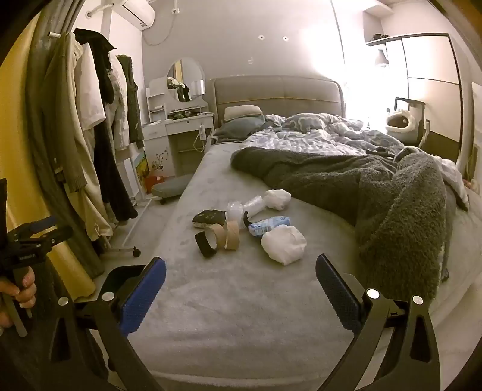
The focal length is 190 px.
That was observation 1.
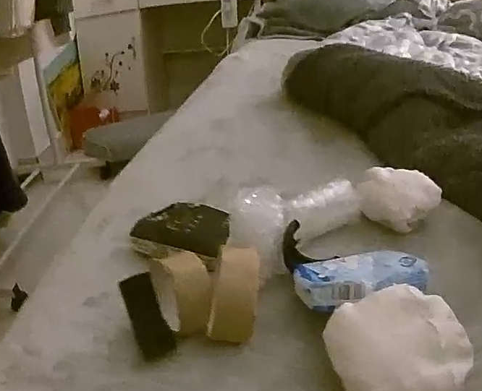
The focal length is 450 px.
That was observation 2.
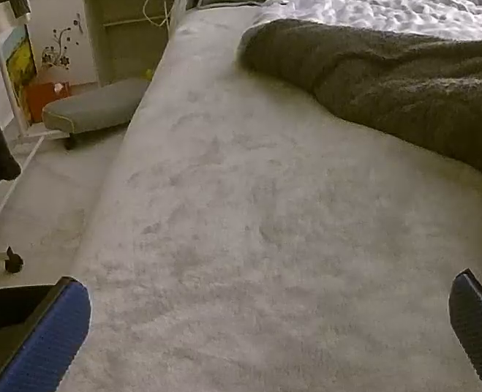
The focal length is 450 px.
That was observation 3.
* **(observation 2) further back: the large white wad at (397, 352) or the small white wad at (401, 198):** small white wad
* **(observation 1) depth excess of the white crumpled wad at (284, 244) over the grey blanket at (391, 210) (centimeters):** 10
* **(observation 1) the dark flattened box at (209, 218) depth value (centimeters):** 40
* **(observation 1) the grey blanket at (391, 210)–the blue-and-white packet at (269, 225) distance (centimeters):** 21
